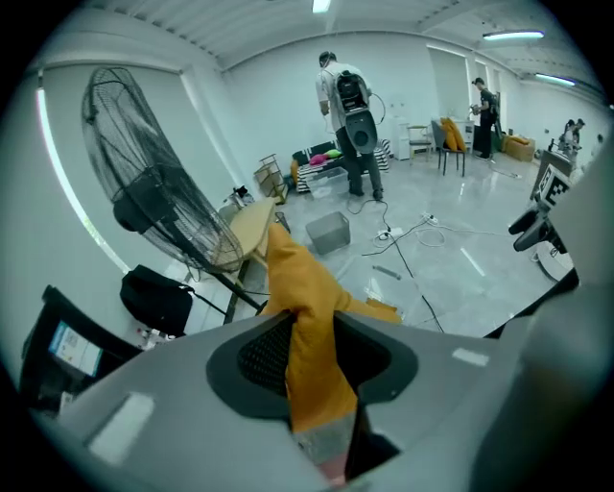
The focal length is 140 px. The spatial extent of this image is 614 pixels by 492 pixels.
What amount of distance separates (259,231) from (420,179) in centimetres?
233.2

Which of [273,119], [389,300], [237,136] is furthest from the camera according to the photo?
[273,119]

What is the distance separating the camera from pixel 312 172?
2270 millimetres

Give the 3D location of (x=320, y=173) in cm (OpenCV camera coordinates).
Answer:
(18.5, -115.7, 221.1)

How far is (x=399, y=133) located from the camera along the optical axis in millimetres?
2072

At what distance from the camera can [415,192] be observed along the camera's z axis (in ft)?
5.116

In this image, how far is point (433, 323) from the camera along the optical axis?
0.630 metres

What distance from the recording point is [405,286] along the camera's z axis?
85.5cm

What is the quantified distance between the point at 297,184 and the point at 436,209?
79.87 inches

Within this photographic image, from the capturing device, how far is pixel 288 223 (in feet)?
6.360

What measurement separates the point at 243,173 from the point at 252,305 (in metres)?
1.893

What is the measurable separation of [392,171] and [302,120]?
1873 mm

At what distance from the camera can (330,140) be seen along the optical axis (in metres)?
2.465

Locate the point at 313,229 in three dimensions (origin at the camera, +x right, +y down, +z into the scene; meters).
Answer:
(0.035, -0.145, 1.341)

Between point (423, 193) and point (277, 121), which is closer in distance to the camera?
point (423, 193)

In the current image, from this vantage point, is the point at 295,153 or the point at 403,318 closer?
the point at 403,318

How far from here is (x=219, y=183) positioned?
1557 millimetres

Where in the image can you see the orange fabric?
(298, 288)
